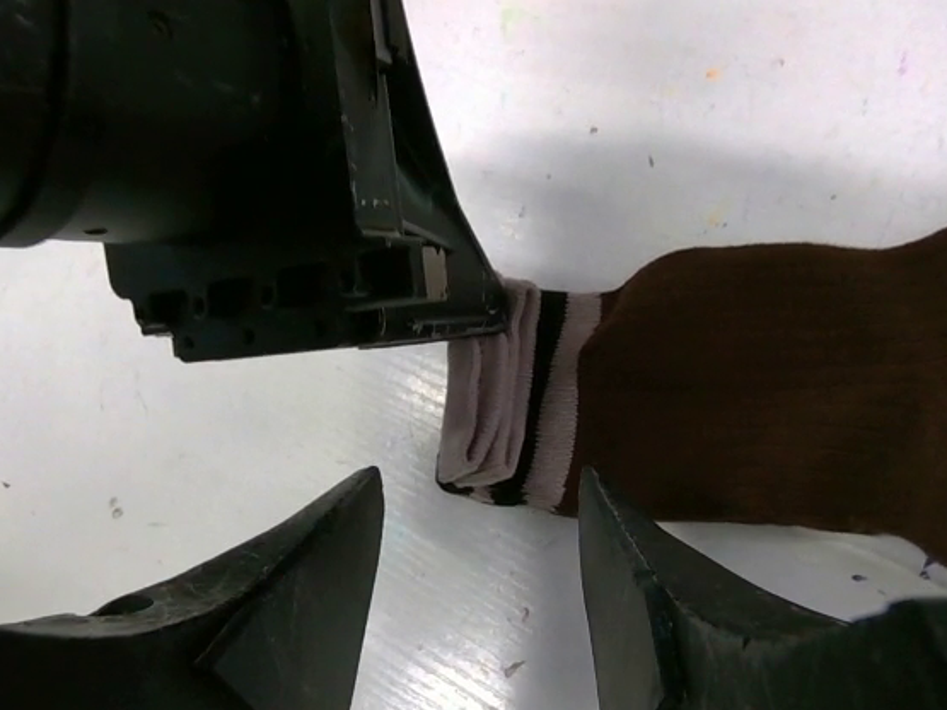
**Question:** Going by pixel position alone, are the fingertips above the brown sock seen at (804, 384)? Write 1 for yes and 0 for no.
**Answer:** 0

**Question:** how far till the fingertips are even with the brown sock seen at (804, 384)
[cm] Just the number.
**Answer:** 3.9

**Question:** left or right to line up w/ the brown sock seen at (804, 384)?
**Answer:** right

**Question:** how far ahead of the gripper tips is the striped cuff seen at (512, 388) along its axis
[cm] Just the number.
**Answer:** 5.1

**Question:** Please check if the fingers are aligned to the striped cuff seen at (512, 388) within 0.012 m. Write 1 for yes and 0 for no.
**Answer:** 0

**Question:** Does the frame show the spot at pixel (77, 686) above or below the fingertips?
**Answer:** below

